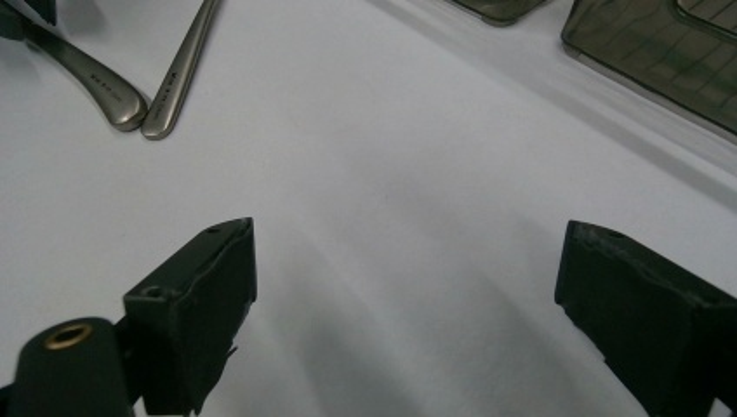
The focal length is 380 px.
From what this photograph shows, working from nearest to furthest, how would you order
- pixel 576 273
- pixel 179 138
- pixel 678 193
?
pixel 576 273 < pixel 678 193 < pixel 179 138

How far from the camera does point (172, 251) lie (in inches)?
5.10

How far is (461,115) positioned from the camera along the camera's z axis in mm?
156

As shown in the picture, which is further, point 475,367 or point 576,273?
point 475,367

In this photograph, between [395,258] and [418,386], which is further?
[395,258]

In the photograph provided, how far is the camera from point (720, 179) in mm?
132

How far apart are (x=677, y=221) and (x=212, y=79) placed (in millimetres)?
197

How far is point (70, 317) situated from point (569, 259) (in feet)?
0.482

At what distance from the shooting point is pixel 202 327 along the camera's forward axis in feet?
0.211

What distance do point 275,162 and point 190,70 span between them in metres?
0.074

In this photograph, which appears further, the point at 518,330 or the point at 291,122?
the point at 291,122

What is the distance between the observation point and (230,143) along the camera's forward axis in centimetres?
15.6

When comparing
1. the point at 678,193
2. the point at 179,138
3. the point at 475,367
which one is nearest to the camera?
the point at 475,367

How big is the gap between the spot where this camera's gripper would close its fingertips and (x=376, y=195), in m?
0.028

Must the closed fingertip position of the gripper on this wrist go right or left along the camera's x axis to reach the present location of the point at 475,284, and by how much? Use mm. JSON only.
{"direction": "right", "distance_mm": 24}

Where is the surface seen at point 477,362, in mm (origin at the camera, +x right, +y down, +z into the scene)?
(30, 43, 105)

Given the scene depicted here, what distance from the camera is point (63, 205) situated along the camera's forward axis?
0.145 metres

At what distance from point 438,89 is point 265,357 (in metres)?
0.126

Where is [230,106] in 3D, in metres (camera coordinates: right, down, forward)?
(-0.062, -0.045, 0.169)

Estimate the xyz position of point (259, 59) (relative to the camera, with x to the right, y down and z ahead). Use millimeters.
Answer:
(-53, -73, 185)

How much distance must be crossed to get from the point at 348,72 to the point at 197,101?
71 millimetres

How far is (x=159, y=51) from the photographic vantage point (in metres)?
0.195

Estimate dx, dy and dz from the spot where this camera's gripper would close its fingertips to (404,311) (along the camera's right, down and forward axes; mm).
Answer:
(2, 25, 1)

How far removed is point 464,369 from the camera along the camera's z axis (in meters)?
0.104

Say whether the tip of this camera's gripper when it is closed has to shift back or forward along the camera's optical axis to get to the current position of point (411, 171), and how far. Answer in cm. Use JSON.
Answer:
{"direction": "forward", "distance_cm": 3.0}

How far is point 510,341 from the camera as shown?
0.351 feet

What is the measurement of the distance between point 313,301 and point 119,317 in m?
0.059
